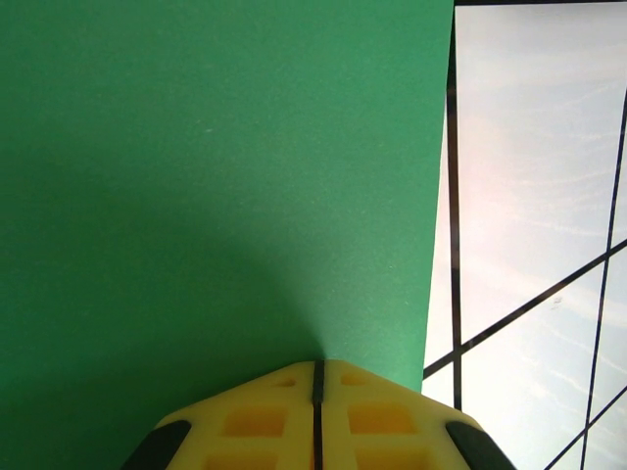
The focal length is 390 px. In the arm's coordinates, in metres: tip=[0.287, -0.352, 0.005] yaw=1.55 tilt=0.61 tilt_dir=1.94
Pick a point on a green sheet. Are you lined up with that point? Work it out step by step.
Green sheet: pixel (218, 165)
Where the gripper would land if it went straight down: (317, 378)
Error right in the image ~ -0.022 m
Error up in the image ~ 0.052 m
Image right, in the arm's axes = (cos(yaw), sin(yaw)) = (cos(1.55), sin(1.55)) = (0.021, 1.000)
Image up, in the arm's axes = (-sin(yaw), cos(yaw)) = (-1.000, 0.021)
Move = error right * image right + error up * image up = -0.022 * (0.021, 1.000) + 0.052 * (-1.000, 0.021) = (-0.052, -0.021) m
Target = tip + move = (0.287, -0.352) + (-0.052, -0.021) = (0.235, -0.373) m
Distance to move = sqrt((-0.052)**2 + (-0.021)**2) = 0.056 m
Lined up (within 0.02 m)? 0.056 >= 0.02, so no
